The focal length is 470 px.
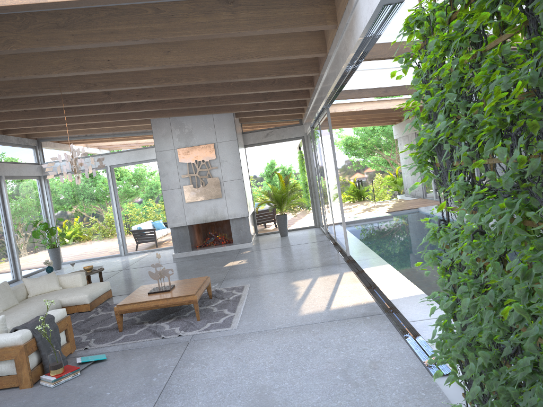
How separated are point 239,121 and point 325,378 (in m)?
10.1

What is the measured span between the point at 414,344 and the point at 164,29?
13.2 ft

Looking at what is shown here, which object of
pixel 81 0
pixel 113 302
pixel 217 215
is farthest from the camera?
pixel 217 215

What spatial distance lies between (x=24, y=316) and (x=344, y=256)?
205 inches

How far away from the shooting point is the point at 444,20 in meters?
2.02

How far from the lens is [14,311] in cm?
659

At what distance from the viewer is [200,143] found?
455 inches

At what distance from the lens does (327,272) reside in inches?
297

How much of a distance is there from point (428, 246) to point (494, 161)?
23.8 feet

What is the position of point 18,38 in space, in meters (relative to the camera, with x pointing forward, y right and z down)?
(5.06, -2.72, -1.77)

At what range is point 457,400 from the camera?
3.13 meters

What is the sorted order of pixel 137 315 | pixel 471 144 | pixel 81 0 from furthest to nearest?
pixel 137 315 → pixel 81 0 → pixel 471 144

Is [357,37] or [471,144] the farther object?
[357,37]

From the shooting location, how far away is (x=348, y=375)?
373 centimetres

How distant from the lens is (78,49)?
6.22 metres

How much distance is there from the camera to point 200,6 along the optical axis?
5.00 meters

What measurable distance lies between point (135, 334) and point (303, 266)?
348cm

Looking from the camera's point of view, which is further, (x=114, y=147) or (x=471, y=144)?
(x=114, y=147)

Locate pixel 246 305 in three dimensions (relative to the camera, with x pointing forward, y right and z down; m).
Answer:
(6.29, -0.34, 1.36)

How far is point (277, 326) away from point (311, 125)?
6936 mm

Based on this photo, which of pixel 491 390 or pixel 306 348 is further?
pixel 306 348

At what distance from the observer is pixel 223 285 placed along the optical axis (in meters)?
7.71

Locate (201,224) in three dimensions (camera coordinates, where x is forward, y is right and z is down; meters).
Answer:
(13.66, -2.04, 0.61)
